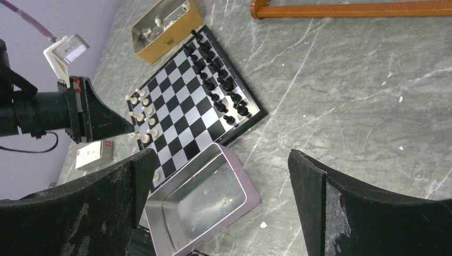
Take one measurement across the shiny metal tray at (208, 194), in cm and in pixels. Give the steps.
Physical span ≈ 20.0 cm
Edge pixels: (150, 233), (243, 168)
Apparent span = √((243 − 150)² + (233 − 168)²) = 113 px
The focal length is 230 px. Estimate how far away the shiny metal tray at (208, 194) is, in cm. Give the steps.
Distance = focal length × physical span / apparent span = 230 × 20.0 / 113 = 40.7 cm
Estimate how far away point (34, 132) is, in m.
0.313
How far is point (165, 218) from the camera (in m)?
0.443
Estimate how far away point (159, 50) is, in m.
0.587
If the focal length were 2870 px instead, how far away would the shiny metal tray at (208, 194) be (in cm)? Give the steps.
Distance = focal length × physical span / apparent span = 2870 × 20.0 / 113 = 508.0 cm
